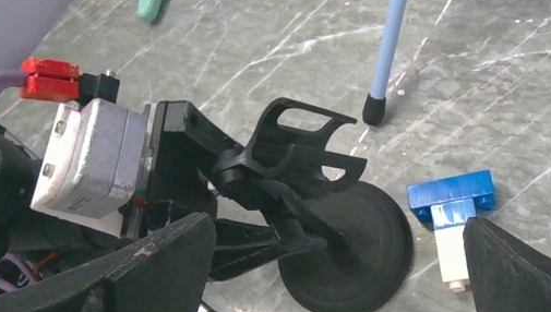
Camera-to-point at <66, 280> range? 9.9 cm
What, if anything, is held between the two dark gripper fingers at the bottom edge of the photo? Nothing is plainly held between the gripper's fingers.
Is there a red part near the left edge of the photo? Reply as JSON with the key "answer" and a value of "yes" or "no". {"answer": "yes"}
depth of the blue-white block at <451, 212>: 33.2 cm
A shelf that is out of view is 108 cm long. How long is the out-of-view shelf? The out-of-view shelf is 108 cm long.
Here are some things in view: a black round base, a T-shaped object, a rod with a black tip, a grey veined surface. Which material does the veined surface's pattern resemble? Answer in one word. Marble
